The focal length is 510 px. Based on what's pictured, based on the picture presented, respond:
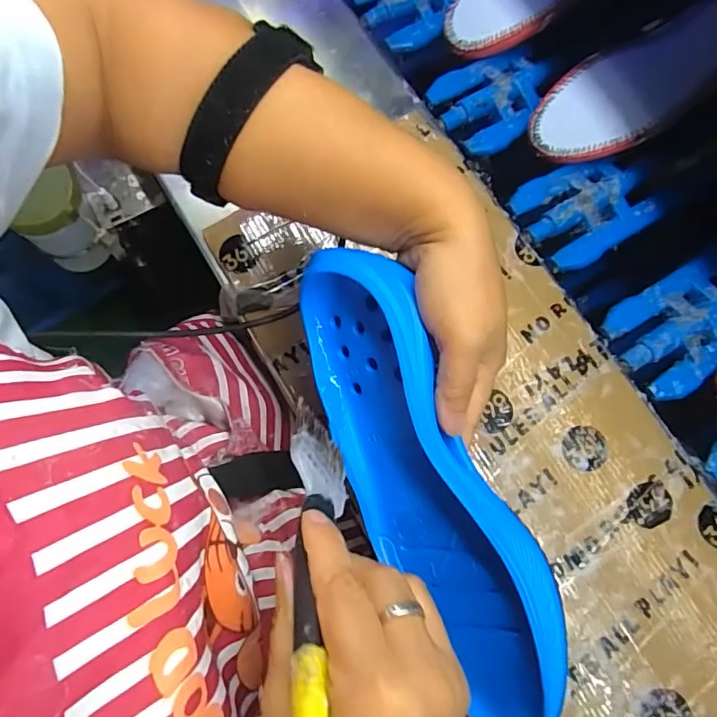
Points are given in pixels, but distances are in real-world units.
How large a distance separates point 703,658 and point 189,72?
1.554 ft

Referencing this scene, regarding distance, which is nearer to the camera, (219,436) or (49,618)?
(49,618)

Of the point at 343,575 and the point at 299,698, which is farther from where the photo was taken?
the point at 343,575

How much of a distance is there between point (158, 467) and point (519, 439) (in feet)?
0.90

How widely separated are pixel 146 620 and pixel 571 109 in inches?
20.43

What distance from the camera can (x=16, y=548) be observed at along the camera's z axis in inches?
5.62

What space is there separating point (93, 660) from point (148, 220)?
0.45 meters

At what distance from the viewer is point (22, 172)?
203 millimetres

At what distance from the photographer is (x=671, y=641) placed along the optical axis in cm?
35.7

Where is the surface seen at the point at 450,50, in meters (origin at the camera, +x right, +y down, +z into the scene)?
(0.094, -0.315, 0.524)

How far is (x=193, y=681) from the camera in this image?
0.18 metres

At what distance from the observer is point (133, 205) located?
1.607ft

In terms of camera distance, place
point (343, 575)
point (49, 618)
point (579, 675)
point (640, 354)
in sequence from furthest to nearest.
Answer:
point (640, 354) → point (579, 675) → point (343, 575) → point (49, 618)

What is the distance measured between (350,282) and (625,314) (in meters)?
0.31

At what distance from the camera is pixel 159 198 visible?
49.5 centimetres

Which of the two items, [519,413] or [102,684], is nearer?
[102,684]

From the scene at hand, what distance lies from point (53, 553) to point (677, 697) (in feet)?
1.33

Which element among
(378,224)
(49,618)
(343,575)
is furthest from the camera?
(378,224)

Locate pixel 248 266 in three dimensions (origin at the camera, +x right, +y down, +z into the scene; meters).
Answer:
(-0.091, -0.075, 0.416)

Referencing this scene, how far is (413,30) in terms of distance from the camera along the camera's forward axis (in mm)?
522

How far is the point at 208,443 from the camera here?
349 mm

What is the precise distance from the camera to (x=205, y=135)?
0.23m

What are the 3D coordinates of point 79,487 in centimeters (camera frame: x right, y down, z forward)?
(-9.4, 4.3, 16.8)
